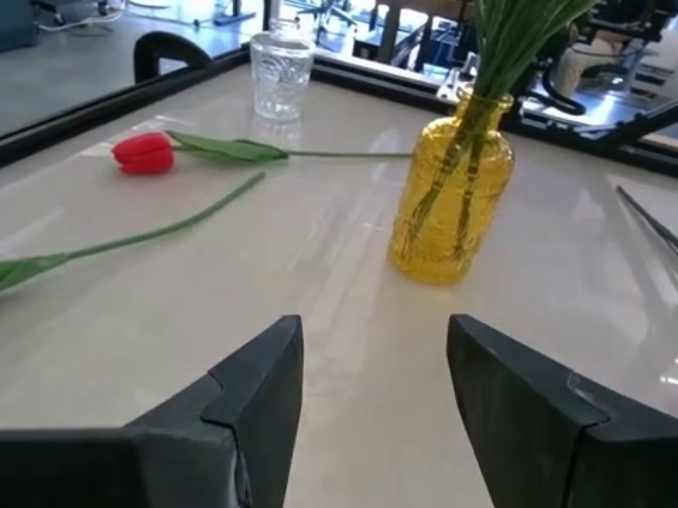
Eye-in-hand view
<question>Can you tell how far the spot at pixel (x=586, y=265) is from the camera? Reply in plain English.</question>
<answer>0.384m.</answer>
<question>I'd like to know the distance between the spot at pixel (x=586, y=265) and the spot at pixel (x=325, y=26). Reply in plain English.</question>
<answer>4.428m</answer>
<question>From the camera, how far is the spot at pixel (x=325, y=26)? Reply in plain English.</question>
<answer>The spot at pixel (x=325, y=26) sits about 4.252m away.</answer>
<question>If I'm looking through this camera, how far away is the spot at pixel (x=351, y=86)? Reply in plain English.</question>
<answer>Estimated at 0.655m.</answer>
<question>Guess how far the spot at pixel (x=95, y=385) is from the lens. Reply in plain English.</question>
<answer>Somewhere near 0.221m.</answer>
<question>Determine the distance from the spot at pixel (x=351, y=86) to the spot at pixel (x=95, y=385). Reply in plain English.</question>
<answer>Around 0.546m.</answer>
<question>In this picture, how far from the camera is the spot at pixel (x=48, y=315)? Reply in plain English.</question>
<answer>Close to 0.250m.</answer>
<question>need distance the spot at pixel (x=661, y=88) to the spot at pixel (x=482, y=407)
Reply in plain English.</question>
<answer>Just about 4.860m.</answer>
